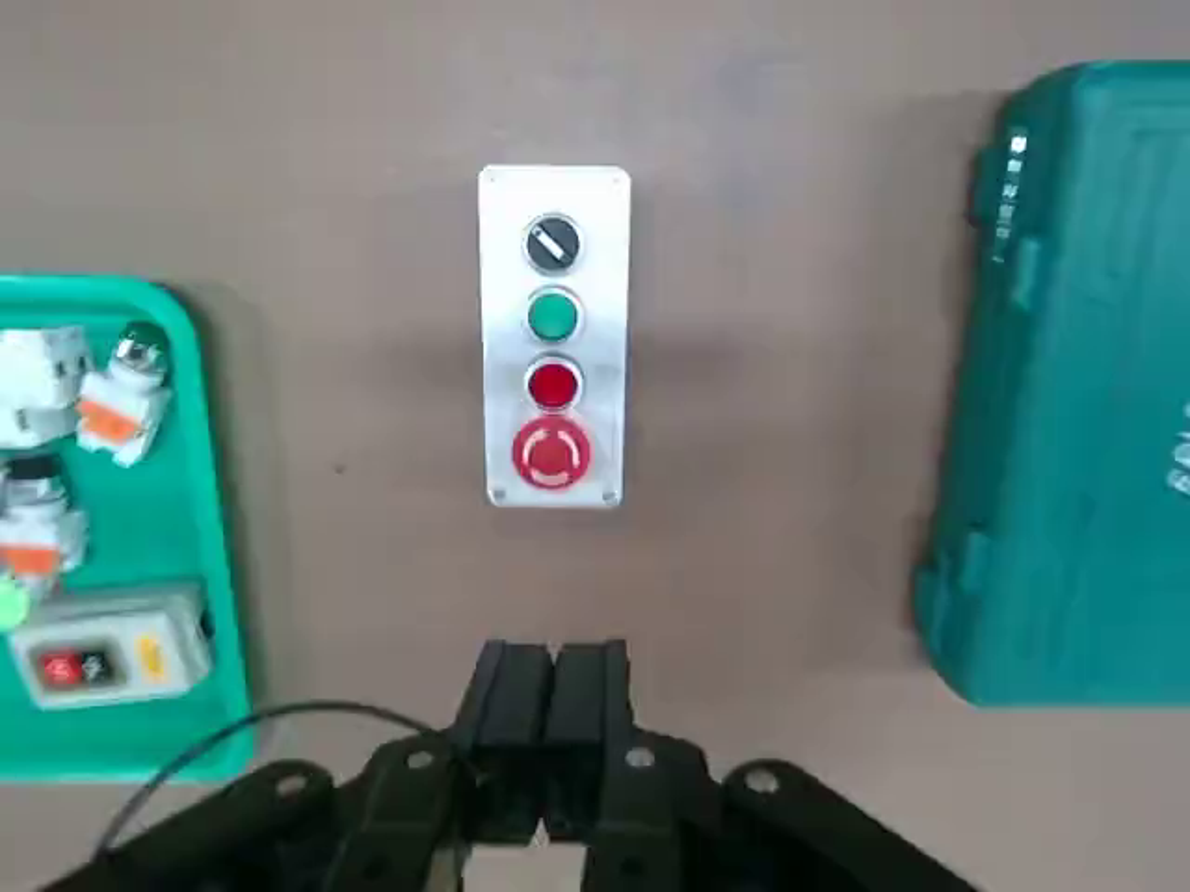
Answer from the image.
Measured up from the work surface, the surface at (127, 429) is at 2.7cm.
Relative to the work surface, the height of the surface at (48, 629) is 5.2cm.
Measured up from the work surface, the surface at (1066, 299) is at 6.9cm.
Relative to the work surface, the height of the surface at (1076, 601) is 7.2cm.
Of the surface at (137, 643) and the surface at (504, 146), the surface at (504, 146) is lower.
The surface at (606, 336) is 6.9cm above the work surface.
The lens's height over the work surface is 42.3cm.
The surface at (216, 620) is 2.6cm above the work surface.
